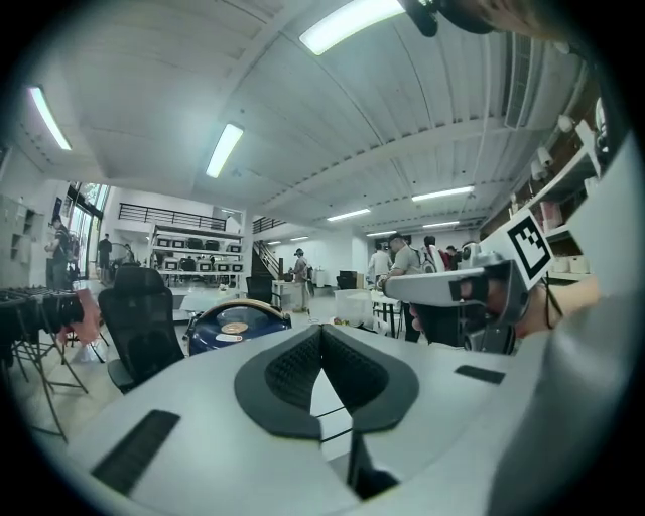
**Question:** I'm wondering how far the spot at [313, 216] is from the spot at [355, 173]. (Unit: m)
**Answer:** Roughly 2.45 m in a straight line.

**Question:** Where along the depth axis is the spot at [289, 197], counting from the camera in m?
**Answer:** Somewhere near 3.24 m.

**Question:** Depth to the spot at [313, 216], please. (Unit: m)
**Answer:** 4.85 m from the camera.

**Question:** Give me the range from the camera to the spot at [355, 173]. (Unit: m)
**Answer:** Looks like 2.56 m.

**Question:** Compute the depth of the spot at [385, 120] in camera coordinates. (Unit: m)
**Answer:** Around 1.40 m.

